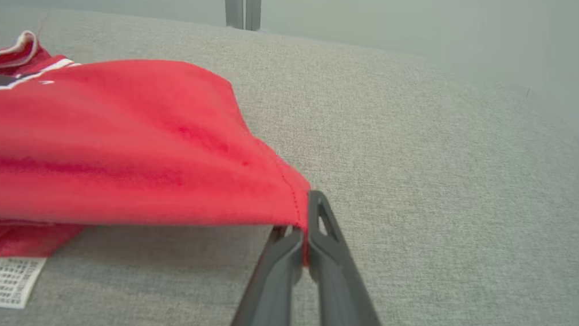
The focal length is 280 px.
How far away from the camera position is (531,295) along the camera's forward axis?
6.46 inches

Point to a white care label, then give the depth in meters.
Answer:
(5, 280), 0.130 meters

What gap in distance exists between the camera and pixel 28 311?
125 millimetres

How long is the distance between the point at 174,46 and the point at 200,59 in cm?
3.9

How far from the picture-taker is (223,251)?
15.4 cm

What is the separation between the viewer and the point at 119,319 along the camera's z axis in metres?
0.13

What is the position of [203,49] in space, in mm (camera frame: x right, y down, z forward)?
(-89, -117, 297)

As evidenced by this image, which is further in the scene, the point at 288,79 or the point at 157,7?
the point at 157,7

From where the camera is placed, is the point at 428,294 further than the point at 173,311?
Yes

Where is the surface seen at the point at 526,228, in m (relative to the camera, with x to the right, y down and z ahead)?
(0.172, 0.047, 0.197)

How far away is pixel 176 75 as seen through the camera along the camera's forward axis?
6.83 inches

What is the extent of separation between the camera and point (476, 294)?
0.16 metres

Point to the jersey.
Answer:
[100,142]

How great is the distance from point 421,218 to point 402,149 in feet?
0.21

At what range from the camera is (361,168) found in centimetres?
20.9

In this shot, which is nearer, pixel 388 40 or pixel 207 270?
pixel 207 270

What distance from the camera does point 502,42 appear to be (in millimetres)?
622

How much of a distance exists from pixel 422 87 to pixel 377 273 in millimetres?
230

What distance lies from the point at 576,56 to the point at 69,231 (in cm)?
95.6
